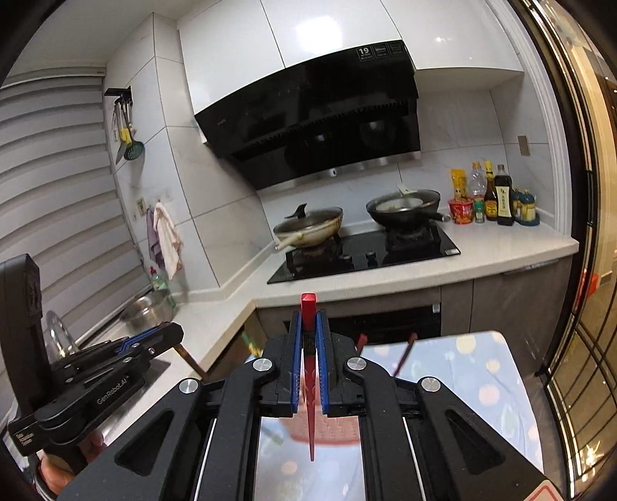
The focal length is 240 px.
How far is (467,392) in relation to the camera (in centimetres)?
33.7

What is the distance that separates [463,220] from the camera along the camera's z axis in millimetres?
939

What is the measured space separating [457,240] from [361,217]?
1.802 feet

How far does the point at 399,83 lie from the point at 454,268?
2.214 feet

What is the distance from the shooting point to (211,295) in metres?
0.94

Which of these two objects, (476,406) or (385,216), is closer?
(476,406)

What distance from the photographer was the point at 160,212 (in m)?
0.82

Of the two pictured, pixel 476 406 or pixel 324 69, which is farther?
pixel 324 69

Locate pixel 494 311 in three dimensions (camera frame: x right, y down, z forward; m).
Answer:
(0.671, 0.192, 0.665)

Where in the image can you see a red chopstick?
[309, 385]

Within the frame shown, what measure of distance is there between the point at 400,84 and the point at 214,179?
0.87 meters

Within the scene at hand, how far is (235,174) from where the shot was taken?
113.8 cm

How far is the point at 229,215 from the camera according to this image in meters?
1.06

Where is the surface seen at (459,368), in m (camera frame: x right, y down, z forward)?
(0.319, 0.232, 0.397)

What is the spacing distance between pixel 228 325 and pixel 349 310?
1.363ft

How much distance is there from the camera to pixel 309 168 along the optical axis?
1.13 meters

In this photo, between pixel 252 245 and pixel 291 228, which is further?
pixel 252 245

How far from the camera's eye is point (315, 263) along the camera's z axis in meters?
1.01
